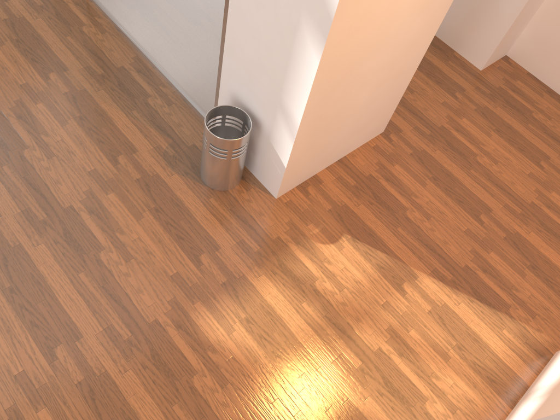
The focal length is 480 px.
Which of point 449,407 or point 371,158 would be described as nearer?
point 449,407

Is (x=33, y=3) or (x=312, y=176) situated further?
(x=33, y=3)

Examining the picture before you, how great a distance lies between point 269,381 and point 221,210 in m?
0.97

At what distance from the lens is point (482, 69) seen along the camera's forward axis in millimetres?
3952

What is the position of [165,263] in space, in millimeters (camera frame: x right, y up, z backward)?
(-592, -277, -2519)

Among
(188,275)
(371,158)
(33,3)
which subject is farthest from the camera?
(33,3)

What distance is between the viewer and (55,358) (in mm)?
2168

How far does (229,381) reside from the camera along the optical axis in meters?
2.25

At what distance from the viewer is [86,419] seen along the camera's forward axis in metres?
2.06

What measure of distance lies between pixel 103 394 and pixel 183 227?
3.02ft

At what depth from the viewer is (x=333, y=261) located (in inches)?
107

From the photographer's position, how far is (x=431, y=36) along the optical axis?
2673 millimetres

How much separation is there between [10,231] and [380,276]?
6.43 ft

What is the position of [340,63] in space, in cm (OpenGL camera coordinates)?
(27, 66, -218)

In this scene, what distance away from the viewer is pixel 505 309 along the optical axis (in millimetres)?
2749

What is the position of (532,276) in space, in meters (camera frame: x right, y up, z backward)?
(1.51, -0.40, -2.91)

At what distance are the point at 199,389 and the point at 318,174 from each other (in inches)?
57.4

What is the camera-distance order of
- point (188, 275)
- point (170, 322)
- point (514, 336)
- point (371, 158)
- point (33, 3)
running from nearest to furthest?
point (170, 322)
point (188, 275)
point (514, 336)
point (371, 158)
point (33, 3)

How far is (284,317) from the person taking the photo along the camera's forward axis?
2.47m

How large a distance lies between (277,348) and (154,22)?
6.82ft

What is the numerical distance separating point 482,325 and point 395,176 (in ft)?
3.41

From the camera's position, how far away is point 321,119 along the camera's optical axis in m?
2.48
